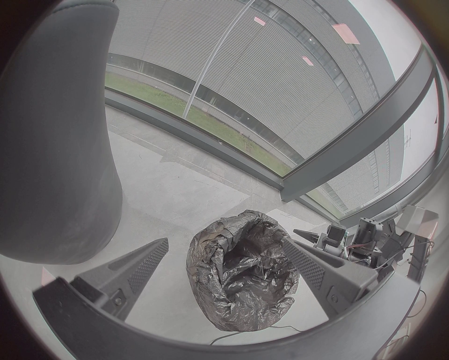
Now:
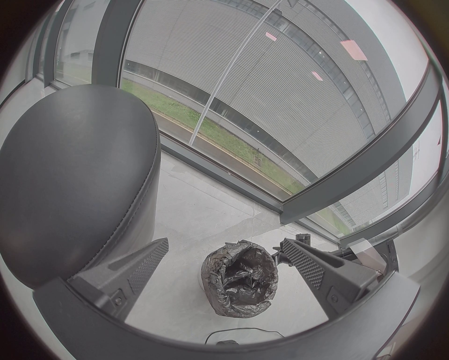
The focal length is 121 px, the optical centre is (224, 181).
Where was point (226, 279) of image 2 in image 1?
[227, 272]
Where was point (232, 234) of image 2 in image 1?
[229, 211]
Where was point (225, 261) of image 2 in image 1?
[222, 243]
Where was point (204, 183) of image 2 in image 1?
[190, 153]
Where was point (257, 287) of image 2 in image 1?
[271, 277]
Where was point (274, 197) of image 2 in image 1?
[273, 172]
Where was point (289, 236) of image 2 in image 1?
[292, 215]
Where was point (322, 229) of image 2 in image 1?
[322, 208]
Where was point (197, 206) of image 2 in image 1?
[182, 179]
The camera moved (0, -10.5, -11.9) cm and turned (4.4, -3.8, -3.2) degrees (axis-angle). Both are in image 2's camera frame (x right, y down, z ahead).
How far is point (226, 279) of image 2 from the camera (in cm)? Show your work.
In image 1: (227, 272)
Lens distortion: too large to triangulate
Depth by eye ≈ 29.8 cm
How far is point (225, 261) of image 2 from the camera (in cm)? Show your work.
In image 1: (222, 243)
Lens distortion: too large to triangulate
Depth by eye ≈ 28.2 cm
